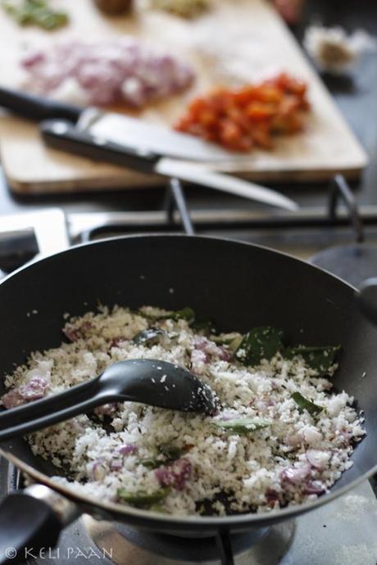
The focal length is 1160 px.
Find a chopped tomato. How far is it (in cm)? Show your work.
Location: (247, 114)
Edges: (175, 127), (308, 102)
Size in the image = sqrt((308 - 175)**2 + (127 - 102)**2) = 135 px
Real size ~ 12.9 cm
Distance = focal length * real size / size in the image = 1160 * 12.9 / 135 = 110.8 cm
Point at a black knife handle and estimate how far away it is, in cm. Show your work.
Location: (96, 146)
Edges: (40, 128), (155, 164)
Size in the image = sqrt((155 - 40)**2 + (164 - 128)**2) = 121 px
Real size ~ 11.0 cm
Distance = focal length * real size / size in the image = 1160 * 11.0 / 121 = 105.5 cm
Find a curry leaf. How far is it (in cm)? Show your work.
Location: (243, 425)
Edges: (215, 425), (270, 423)
Size in the image = sqrt((270 - 215)**2 + (425 - 423)**2) = 55 px
Real size ~ 3.6 cm
Distance = focal length * real size / size in the image = 1160 * 3.6 / 55 = 75.9 cm
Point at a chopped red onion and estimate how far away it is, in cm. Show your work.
Location: (107, 71)
Edges: (24, 66), (191, 76)
Size in the image = sqrt((191 - 24)**2 + (76 - 66)**2) = 167 px
Real size ~ 16.6 cm
Distance = focal length * real size / size in the image = 1160 * 16.6 / 167 = 115.3 cm
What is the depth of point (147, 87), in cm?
115.2
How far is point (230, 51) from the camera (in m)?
1.250
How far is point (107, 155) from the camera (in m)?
1.056
